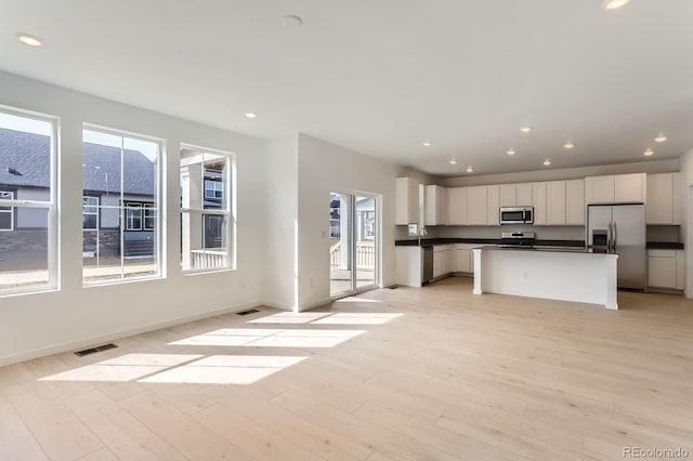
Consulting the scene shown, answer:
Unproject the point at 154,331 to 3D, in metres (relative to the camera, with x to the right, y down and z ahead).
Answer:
(-2.29, 1.21, 4.09)

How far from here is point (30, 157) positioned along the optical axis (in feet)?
11.0

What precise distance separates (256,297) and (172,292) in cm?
135

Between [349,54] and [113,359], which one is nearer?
[349,54]

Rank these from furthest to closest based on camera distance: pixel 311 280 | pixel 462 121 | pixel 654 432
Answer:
pixel 311 280, pixel 462 121, pixel 654 432

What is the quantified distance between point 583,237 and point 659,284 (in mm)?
1627

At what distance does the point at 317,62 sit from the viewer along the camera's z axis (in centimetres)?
284

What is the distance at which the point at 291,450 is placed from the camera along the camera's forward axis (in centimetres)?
197

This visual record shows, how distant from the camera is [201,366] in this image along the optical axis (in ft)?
10.2

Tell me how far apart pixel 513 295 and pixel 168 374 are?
18.5 feet

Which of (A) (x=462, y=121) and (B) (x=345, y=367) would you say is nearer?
(B) (x=345, y=367)

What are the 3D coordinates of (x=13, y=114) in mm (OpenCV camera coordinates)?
(-3137, -1097, 3234)

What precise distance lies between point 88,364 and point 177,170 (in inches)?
92.8

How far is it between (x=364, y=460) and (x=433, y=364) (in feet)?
4.87

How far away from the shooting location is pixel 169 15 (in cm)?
222

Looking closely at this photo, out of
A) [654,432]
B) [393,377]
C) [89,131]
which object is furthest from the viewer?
[89,131]

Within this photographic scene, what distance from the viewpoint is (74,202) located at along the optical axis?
3.53m

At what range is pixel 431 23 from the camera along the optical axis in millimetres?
2307

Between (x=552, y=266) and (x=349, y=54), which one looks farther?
(x=552, y=266)

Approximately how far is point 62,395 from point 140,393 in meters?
0.56

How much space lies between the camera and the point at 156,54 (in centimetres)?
273

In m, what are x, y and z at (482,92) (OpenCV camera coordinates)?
(1.38, -1.40, 3.48)

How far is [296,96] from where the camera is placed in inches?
142
